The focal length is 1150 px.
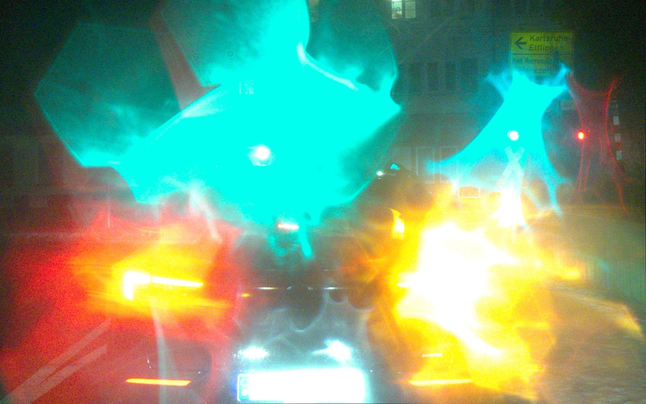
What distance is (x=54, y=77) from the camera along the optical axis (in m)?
67.9

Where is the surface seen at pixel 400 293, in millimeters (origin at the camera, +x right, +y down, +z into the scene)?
(340, 407, 4945)

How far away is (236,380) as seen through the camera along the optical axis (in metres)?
4.82

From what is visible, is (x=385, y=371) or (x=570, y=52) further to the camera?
(x=570, y=52)

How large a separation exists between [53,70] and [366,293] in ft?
217

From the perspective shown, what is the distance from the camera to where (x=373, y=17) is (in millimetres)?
49281

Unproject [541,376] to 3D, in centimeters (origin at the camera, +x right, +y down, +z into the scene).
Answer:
(160, 129, 839)

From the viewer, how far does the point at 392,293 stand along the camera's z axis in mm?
4914

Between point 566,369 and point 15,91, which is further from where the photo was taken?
point 15,91

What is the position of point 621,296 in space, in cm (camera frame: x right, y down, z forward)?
(345, 112, 1322)

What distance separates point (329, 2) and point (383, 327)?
45.7 metres

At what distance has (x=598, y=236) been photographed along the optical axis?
1437 cm

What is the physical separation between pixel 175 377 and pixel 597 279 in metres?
10.4

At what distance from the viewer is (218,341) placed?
4.83m

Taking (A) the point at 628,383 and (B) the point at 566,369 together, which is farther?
(B) the point at 566,369

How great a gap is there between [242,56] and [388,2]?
6.76 m

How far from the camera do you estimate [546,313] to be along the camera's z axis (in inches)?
476

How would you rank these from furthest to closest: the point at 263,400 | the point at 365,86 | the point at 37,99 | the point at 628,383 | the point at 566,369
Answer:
the point at 37,99 > the point at 365,86 > the point at 566,369 > the point at 628,383 > the point at 263,400

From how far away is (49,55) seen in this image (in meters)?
69.2

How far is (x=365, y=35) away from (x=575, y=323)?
38814 millimetres

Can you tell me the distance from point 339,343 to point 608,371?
14.2ft

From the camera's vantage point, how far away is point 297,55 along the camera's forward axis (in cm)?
4983

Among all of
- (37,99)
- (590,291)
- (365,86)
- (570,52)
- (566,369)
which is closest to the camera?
(566,369)
